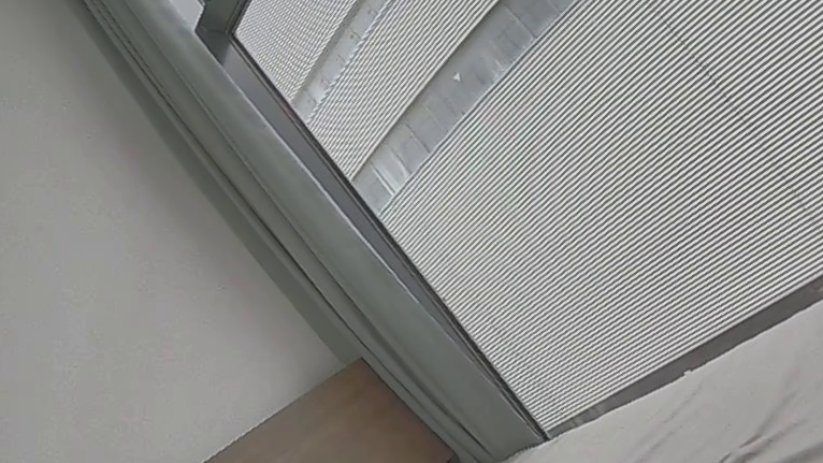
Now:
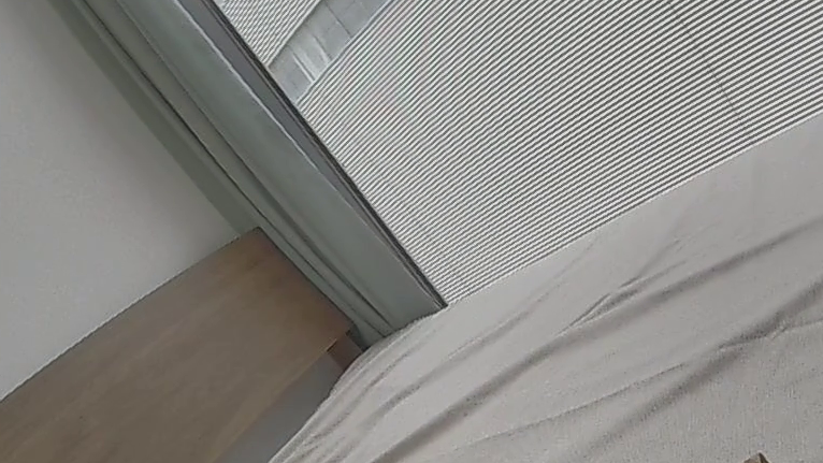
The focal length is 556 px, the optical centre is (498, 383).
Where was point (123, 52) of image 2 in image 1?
[231, 187]
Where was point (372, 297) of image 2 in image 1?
[471, 425]
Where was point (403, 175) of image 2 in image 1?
[504, 311]
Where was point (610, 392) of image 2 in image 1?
out of view
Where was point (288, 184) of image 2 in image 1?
[394, 320]
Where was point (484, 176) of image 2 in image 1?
[584, 312]
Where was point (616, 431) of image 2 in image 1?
out of view
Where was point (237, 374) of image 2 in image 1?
out of view
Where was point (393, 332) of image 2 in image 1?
out of view
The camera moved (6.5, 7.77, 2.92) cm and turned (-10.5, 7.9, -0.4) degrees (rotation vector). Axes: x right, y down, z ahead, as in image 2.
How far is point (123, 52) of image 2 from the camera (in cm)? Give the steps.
Match in image 1: (231, 187)
Lens distortion: too large to triangulate
Depth by eye ~ 119.0 cm
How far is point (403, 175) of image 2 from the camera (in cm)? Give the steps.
Match in image 1: (504, 311)
Lens distortion: too large to triangulate
Depth by eye ~ 137.0 cm
